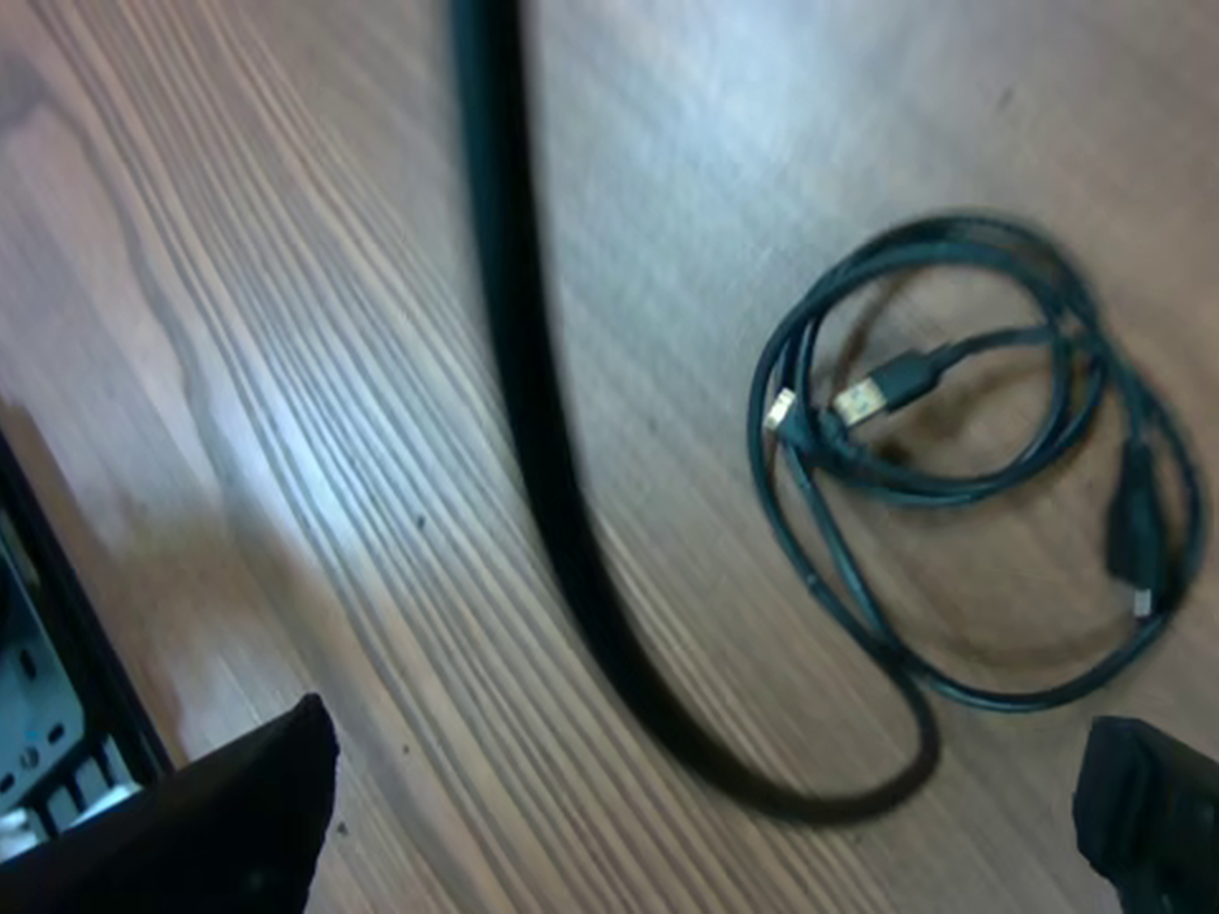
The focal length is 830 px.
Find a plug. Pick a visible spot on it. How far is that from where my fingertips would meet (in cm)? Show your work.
Where the fingertips would meet: pixel (716, 756), depth: about 9.5 cm
Plug: pixel (1136, 519), depth: about 25.2 cm
Forward = object depth - fingertip depth = 25.2 - 9.5 = 15.7 cm
Right of the fingertips: about 12.9 cm
Down from the fingertips: about -1.5 cm
Straight-line distance = sqrt(forward^2 + right^2 + down^2) = sqrt(15.7^2 + 12.9^2 + (-1.5)^2) = 20.4 cm
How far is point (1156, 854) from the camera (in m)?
0.082
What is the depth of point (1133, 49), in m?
0.272
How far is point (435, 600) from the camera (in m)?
0.326
